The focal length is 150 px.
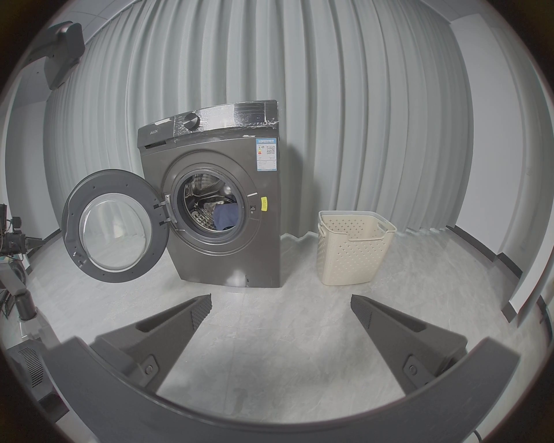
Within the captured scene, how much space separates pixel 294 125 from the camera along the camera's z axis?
35.29 inches

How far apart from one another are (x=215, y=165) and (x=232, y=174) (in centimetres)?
7.3

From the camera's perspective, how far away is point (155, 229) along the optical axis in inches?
20.69

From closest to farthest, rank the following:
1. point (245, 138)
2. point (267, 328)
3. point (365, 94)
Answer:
1. point (245, 138)
2. point (267, 328)
3. point (365, 94)

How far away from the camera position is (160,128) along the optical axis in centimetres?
42.5

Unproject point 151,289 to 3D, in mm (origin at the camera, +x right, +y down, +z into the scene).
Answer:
(-764, 415, 698)

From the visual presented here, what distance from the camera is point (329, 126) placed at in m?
0.898

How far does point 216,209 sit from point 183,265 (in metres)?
0.368

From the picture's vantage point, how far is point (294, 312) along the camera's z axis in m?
0.637

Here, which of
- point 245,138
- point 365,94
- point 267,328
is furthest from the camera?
point 365,94

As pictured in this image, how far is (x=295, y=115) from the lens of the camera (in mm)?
862

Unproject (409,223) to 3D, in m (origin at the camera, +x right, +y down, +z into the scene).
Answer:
(1.313, 0.017, 1.207)

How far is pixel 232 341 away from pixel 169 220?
586 mm

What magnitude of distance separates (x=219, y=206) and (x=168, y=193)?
254 millimetres

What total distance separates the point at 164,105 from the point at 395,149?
1769 millimetres

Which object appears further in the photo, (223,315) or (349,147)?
(349,147)

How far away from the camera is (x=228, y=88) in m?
0.791

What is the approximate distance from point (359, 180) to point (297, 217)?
55.0 cm

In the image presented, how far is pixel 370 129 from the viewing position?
34.69 inches

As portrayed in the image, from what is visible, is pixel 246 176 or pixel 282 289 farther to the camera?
pixel 282 289

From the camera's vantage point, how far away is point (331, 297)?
0.705 metres

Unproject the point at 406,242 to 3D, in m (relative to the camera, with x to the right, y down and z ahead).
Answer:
(1.169, 0.196, 1.092)

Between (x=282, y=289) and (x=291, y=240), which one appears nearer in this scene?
(x=282, y=289)
